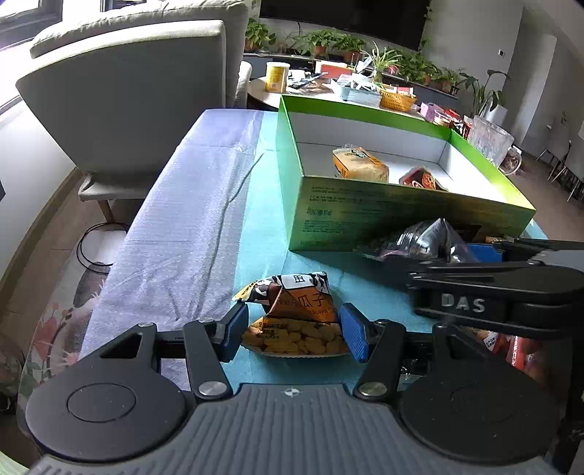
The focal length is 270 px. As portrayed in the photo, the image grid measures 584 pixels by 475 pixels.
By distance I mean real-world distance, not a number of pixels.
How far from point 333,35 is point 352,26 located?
9.73 inches

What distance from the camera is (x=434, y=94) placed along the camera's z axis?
218.3 centimetres

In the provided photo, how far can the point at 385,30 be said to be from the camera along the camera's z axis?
1871mm

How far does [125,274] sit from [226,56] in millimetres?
576

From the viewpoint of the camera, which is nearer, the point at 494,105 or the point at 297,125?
the point at 297,125

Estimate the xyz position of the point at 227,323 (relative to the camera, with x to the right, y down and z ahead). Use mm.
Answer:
(-26, 32, 109)

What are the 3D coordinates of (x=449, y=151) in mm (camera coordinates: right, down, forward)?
(245, -146, 357)

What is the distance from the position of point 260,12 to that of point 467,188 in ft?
7.999

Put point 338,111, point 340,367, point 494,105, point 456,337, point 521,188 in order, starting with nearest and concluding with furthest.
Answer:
point 456,337, point 340,367, point 338,111, point 521,188, point 494,105

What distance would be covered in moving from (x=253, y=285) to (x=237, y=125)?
31.4cm

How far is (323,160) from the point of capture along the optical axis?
323 millimetres

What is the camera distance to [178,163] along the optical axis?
284 mm

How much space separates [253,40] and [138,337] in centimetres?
243.3

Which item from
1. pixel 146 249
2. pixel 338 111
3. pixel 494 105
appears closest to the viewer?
pixel 146 249

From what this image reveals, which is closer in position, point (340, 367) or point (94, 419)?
point (94, 419)

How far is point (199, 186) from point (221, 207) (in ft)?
0.139

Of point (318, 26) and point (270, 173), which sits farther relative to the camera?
point (318, 26)

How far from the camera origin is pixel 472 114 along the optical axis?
243.0cm

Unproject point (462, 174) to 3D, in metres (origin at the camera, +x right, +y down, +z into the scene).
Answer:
(0.248, -0.103, 0.334)

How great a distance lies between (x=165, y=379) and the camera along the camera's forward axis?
6.0 centimetres

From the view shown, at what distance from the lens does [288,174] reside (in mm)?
219

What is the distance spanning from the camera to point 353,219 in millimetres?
195

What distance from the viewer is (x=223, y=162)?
0.293 m
